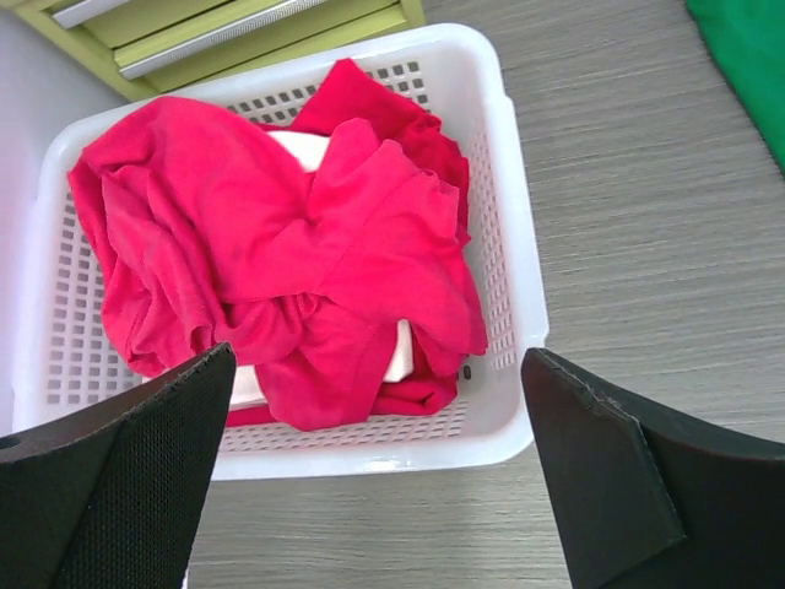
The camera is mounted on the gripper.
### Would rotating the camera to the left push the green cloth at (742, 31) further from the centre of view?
yes

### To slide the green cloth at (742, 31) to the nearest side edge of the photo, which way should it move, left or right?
right

